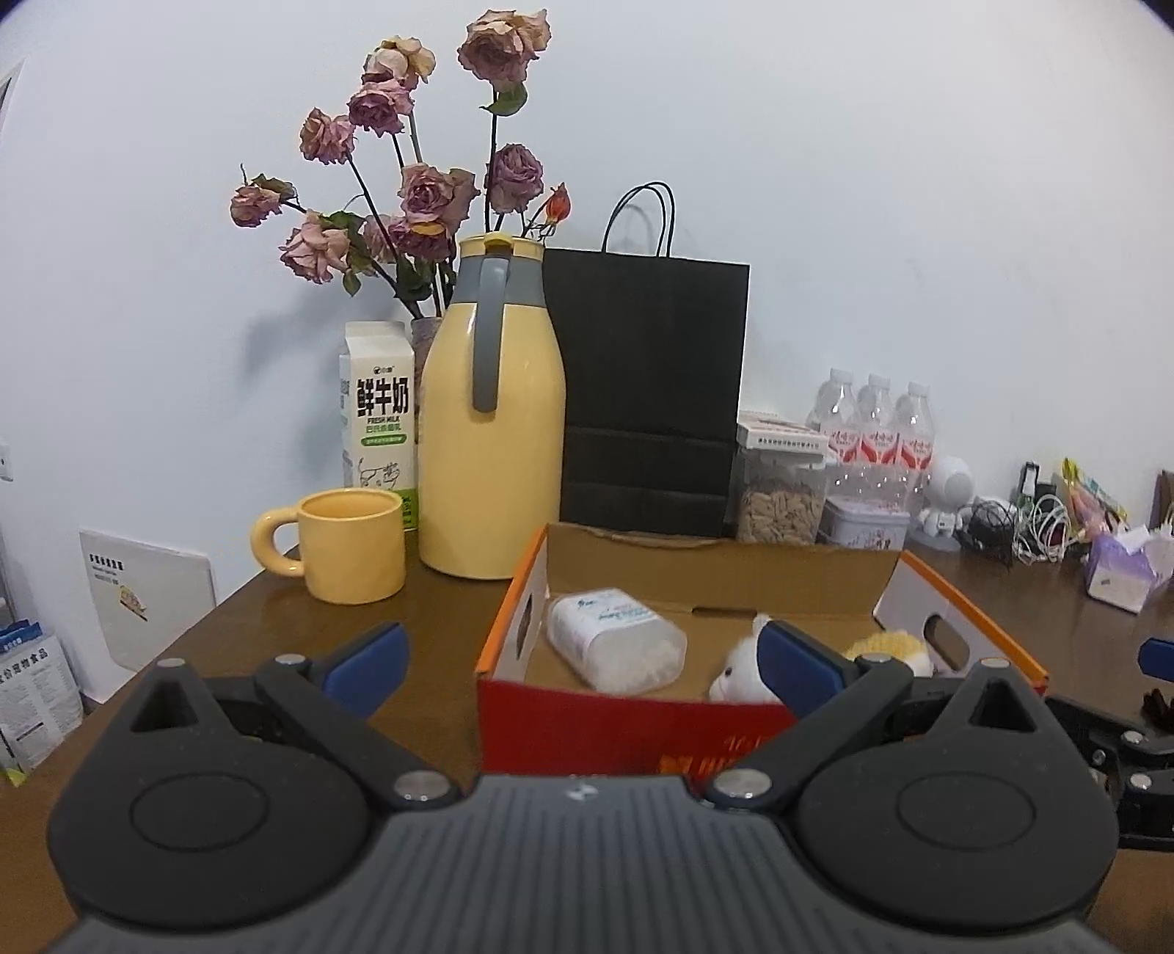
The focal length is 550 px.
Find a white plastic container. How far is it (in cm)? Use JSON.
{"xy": [616, 638], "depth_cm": 33.6}
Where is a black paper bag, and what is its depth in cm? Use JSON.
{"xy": [650, 388], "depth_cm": 59.2}
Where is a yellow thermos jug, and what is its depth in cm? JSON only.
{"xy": [491, 418], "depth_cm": 45.5}
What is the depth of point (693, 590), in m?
0.455
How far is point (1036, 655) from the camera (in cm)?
37.0
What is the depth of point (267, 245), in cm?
66.4
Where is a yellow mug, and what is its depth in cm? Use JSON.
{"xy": [344, 547], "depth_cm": 40.9}
